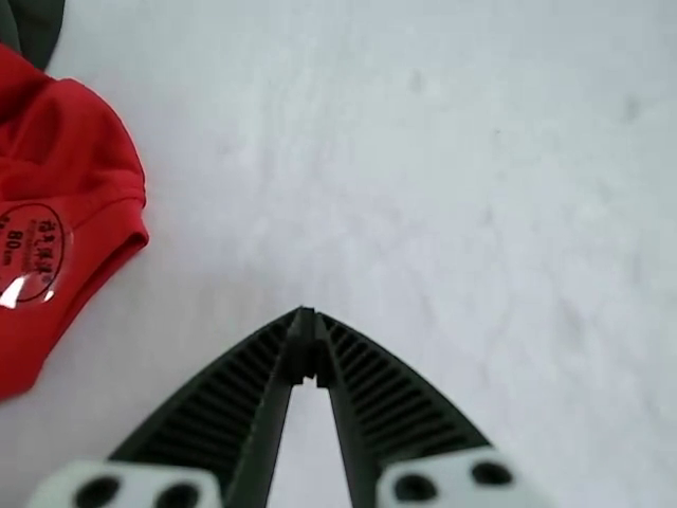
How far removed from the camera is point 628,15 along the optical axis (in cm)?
18.6

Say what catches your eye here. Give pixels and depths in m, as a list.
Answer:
- red shirt (58, 222): 0.158 m

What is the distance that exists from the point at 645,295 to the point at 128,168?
0.183m

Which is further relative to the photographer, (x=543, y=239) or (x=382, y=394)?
(x=543, y=239)

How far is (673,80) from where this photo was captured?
0.178m

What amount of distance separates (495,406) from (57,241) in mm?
150

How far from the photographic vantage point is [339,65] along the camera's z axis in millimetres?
188

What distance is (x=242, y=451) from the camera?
82 millimetres

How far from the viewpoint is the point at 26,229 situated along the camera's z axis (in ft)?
0.506

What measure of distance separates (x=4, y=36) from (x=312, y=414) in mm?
169

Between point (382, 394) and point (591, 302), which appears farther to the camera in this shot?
point (591, 302)

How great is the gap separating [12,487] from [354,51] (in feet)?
0.640

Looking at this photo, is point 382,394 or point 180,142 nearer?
point 382,394

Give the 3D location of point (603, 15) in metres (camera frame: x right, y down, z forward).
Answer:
(0.104, -0.094, 0.187)

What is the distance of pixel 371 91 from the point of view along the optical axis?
0.604 feet

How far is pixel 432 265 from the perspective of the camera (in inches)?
6.51

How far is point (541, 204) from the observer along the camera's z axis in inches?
6.63

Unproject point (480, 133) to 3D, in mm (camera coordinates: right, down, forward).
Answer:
(53, -44, 177)
